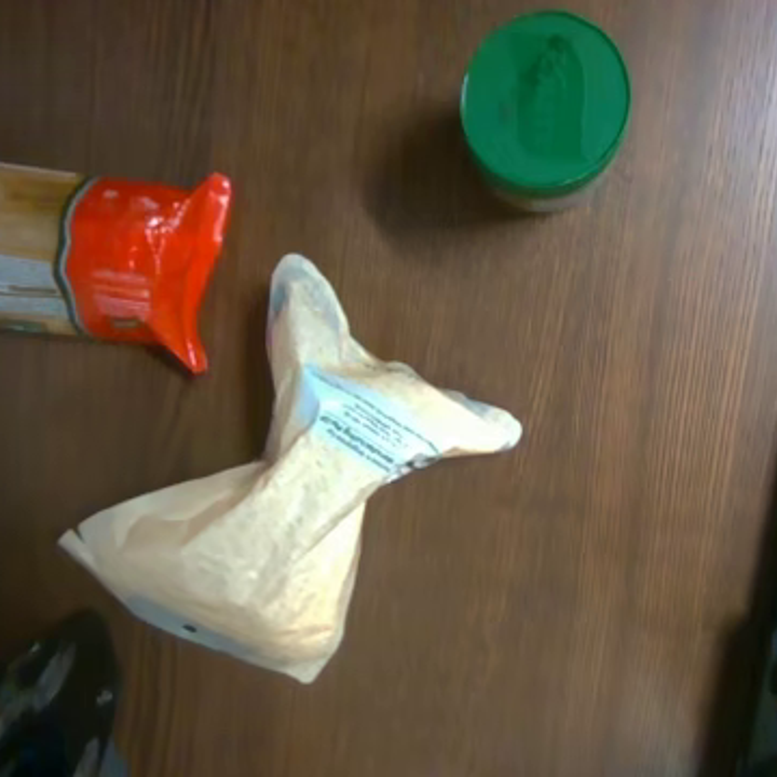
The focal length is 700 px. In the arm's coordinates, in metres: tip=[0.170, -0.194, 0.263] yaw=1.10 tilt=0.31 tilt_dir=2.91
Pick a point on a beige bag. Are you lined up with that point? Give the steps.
Beige bag: at (290, 519)
Where the gripper would land: (531, 387)
Error right in the picture ≈ -0.103 m
Error up in the picture ≈ -0.051 m
Picture right, in the arm's axes = (cos(yaw), sin(yaw)) = (cos(1.10), sin(1.10)) = (0.454, 0.891)
Picture up, in the arm's axes = (-sin(yaw), cos(yaw)) = (-0.891, 0.454)
Move = error right * picture right + error up * picture up = -0.103 * (0.454, 0.891) + (-0.051) * (-0.891, 0.454) = (-0.001, -0.115) m
New position = tip + move = (0.170, -0.194) + (-0.001, -0.115) = (0.169, -0.309) m
Length of the move = sqrt((-0.001)^2 + (-0.115)^2) = 0.115 m
Lined up (within 0.02 m)? 0.115 >= 0.02, so no
